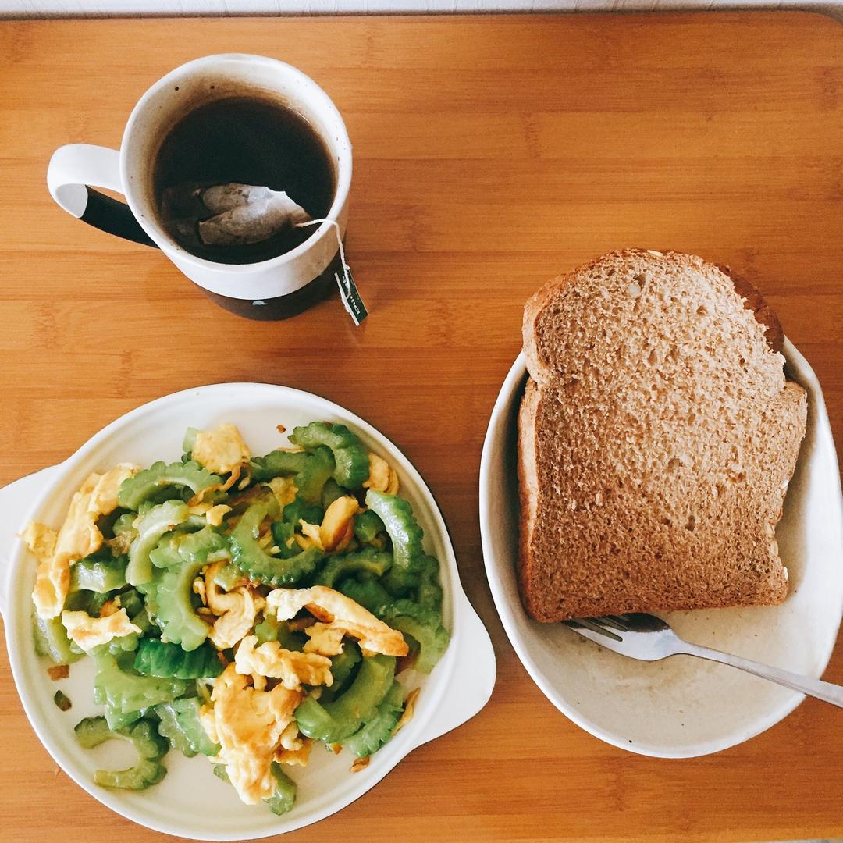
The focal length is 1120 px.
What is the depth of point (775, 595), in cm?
44.0
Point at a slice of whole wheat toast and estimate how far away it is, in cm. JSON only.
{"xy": [652, 439], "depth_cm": 44.2}
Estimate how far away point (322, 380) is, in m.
0.476
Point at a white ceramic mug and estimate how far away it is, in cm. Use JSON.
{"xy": [136, 182], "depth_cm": 40.4}
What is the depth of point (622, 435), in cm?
44.2
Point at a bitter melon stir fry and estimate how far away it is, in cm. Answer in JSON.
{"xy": [243, 607], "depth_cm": 43.4}
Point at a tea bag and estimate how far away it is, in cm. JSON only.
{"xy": [229, 212], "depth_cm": 41.6}
